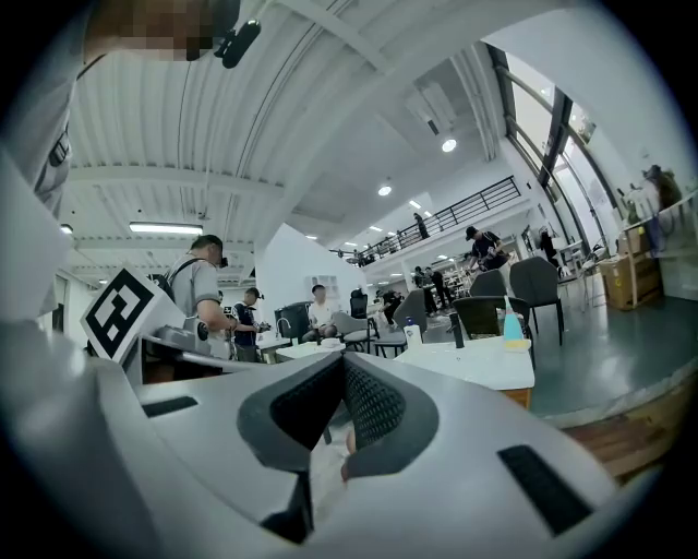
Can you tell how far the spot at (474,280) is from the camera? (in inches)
~61.8 in
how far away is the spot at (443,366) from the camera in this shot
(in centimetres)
~58.6 cm
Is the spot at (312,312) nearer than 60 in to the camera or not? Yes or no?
No
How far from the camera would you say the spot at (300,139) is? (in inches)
~57.8 in
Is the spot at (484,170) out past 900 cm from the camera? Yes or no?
No
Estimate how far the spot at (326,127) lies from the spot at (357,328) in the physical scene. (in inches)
~84.1 in
